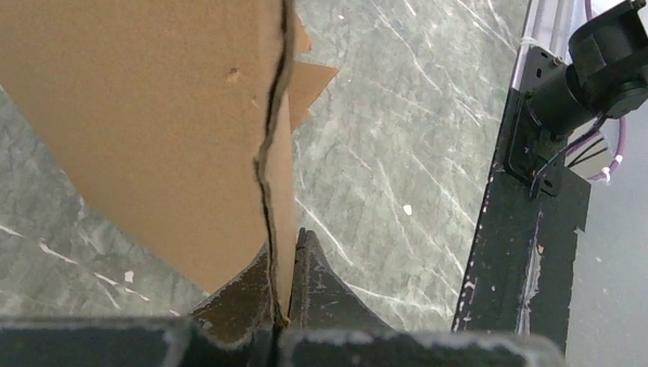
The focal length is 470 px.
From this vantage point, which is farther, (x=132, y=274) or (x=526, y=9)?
(x=526, y=9)

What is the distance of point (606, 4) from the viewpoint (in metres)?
0.705

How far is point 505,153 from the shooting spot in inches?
20.01

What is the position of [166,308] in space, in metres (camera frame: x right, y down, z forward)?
(-0.112, 0.089, 0.330)

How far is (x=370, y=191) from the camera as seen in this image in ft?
1.409

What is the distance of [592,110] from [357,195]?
257 mm

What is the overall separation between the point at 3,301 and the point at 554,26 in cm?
67.7

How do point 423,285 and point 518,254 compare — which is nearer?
point 423,285

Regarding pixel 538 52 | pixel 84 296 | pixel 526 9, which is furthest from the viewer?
pixel 526 9

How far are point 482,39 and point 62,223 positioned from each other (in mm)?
493

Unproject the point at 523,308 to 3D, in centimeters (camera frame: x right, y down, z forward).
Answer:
(18.6, 11.7, 43.7)

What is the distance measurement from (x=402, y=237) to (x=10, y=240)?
0.996 ft

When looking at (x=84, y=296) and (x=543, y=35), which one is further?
(x=543, y=35)

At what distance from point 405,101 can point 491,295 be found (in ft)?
0.682

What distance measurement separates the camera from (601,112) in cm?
45.9

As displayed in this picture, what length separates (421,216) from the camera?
17.29 inches

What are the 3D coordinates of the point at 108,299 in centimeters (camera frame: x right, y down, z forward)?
(-14.9, 7.9, 31.8)

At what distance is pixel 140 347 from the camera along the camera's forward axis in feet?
0.107

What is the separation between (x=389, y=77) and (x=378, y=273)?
0.208 m

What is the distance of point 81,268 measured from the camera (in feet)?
1.049

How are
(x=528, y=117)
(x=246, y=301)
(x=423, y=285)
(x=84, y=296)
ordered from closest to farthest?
(x=246, y=301), (x=84, y=296), (x=423, y=285), (x=528, y=117)

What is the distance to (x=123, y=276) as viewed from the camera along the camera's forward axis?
327 millimetres

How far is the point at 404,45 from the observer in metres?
0.518
